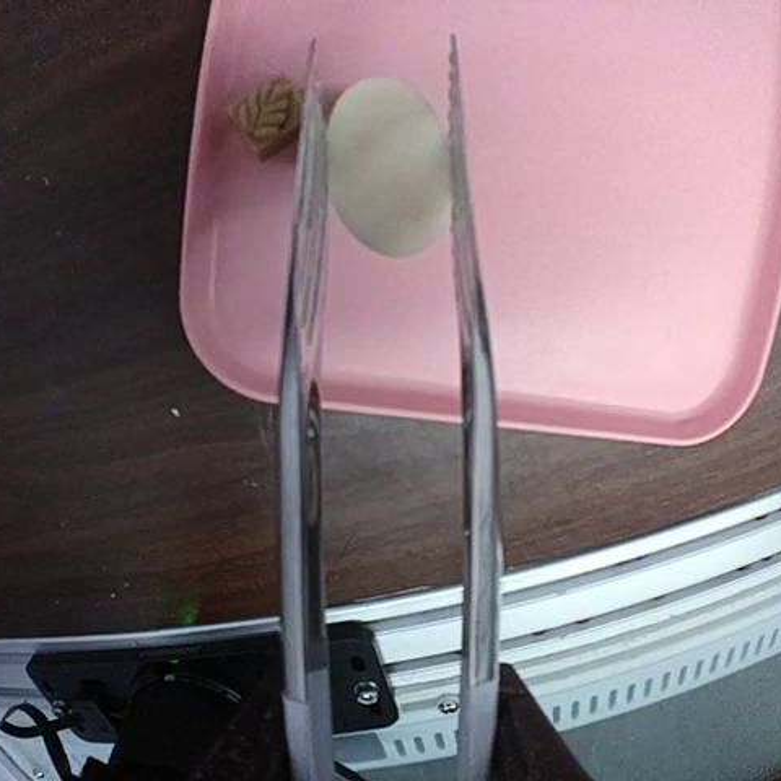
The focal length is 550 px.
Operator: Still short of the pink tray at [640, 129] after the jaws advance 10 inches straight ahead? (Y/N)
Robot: N.
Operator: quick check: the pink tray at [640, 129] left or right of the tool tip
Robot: Right.
